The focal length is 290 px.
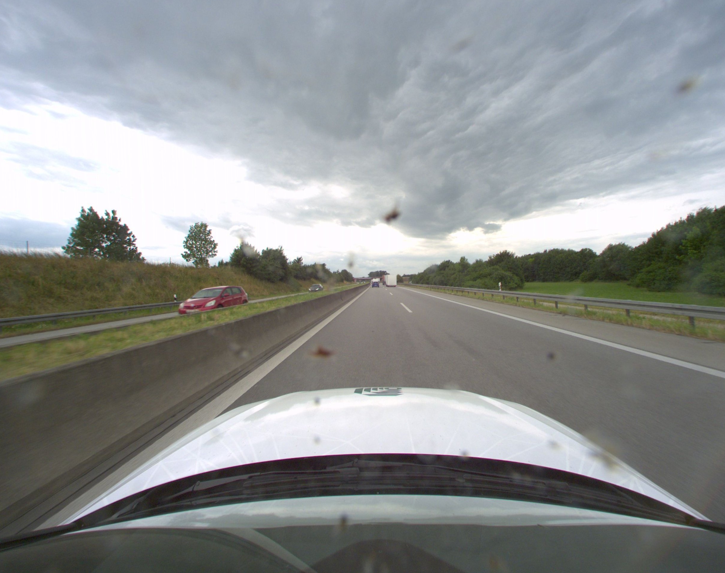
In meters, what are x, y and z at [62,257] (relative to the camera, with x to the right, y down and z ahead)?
(-24.87, -2.38, 25.10)

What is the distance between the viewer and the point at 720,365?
4.60m

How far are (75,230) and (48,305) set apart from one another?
47.0 feet

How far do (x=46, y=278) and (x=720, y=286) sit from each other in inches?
2662

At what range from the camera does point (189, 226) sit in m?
48.1

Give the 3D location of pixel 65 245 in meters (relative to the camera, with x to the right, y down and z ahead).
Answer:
(-29.93, -4.16, 30.44)

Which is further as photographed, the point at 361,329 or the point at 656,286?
the point at 656,286

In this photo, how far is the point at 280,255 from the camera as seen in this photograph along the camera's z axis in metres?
67.9

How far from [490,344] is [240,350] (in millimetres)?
5364

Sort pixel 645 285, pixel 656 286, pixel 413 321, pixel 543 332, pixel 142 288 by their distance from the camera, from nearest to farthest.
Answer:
pixel 543 332 < pixel 413 321 < pixel 142 288 < pixel 656 286 < pixel 645 285

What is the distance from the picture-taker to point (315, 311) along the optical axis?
11.8 metres

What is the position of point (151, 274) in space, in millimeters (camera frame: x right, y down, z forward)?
(-21661, -1289, 30772)

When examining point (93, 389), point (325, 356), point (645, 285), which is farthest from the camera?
point (645, 285)

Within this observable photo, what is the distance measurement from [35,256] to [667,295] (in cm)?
7123

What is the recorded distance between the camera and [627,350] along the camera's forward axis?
5683 mm

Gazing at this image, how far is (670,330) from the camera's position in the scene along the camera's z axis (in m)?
7.49

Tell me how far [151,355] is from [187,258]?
51.4 metres

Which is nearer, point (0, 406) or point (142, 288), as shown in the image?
point (0, 406)

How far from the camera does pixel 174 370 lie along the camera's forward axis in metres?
3.82

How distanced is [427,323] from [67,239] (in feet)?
120

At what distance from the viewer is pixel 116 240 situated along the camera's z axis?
104 feet

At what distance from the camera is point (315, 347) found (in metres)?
6.66

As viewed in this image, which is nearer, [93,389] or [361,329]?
[93,389]
